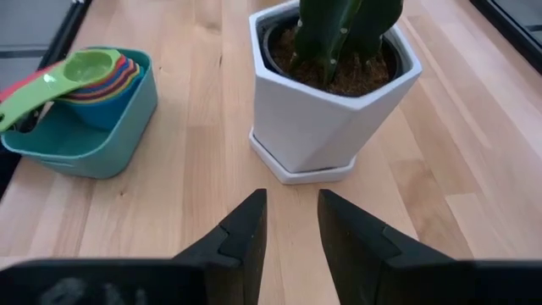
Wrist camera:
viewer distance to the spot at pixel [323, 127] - 20.8 centimetres.
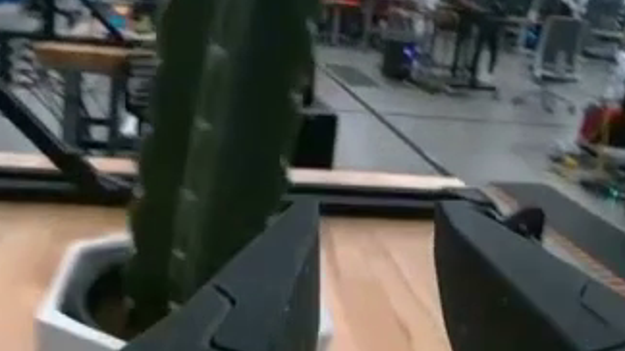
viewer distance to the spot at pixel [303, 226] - 9.8 centimetres.
